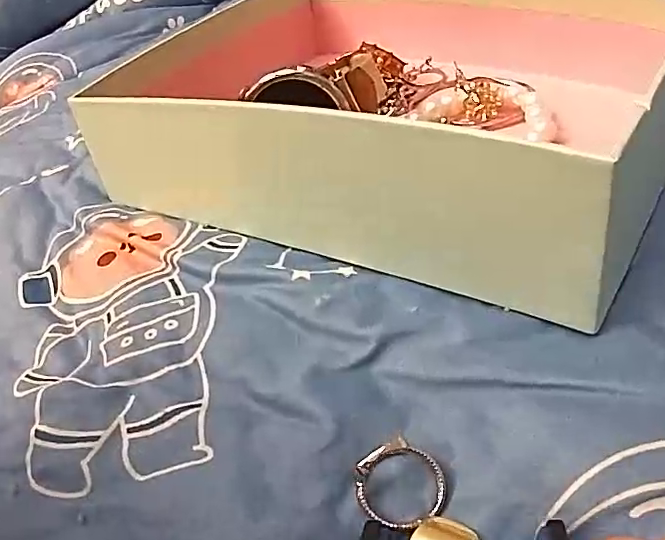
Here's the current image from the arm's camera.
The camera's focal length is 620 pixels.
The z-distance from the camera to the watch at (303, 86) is 21 cm.
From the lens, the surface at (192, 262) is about 19 cm away.
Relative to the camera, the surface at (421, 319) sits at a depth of 15 cm.
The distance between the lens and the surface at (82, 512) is 13 cm.
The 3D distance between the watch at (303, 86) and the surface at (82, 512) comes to 15 cm.
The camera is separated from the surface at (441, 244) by 15 cm.
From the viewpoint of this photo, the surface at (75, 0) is 42 cm away.
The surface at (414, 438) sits 13 cm from the camera.
